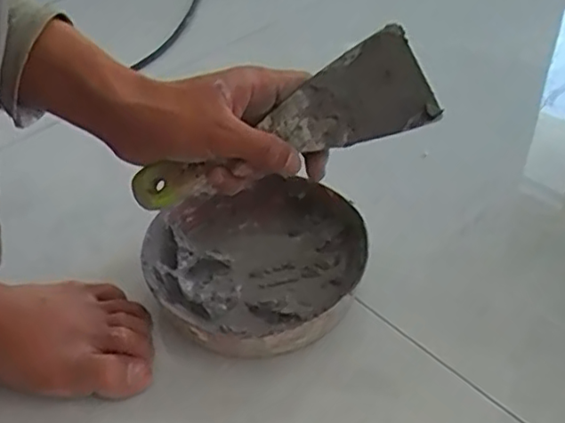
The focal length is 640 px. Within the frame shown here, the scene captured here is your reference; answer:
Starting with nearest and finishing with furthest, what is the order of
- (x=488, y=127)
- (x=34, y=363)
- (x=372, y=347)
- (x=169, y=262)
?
1. (x=34, y=363)
2. (x=372, y=347)
3. (x=169, y=262)
4. (x=488, y=127)

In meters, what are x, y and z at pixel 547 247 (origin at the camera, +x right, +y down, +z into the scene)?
(0.260, 0.035, 0.644)

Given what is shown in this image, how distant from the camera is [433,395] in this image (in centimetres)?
43.7

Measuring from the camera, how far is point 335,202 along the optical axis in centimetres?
53.2

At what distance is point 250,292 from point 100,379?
0.132 m

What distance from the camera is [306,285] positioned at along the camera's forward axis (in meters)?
0.503

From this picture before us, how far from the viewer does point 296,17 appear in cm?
141.1

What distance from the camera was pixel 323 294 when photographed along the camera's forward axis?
0.495 meters

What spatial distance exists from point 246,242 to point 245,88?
0.590ft

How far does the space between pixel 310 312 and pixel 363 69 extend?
181 millimetres

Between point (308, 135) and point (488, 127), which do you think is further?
point (488, 127)

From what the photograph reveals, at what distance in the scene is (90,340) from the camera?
44.7cm

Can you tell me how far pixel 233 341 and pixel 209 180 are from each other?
117 mm

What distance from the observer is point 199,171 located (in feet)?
1.375

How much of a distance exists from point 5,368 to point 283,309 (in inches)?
7.80

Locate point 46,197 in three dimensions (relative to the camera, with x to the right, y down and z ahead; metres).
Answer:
(-0.236, -0.014, 0.632)

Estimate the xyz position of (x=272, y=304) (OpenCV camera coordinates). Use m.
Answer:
(-0.007, 0.070, 0.484)

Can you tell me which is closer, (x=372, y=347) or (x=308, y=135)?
(x=308, y=135)

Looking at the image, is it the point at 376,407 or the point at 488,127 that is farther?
the point at 488,127

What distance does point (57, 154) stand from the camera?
644 mm

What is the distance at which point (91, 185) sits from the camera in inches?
24.92

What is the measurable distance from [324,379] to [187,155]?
178 millimetres

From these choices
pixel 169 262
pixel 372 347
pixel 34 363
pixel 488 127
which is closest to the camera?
pixel 34 363
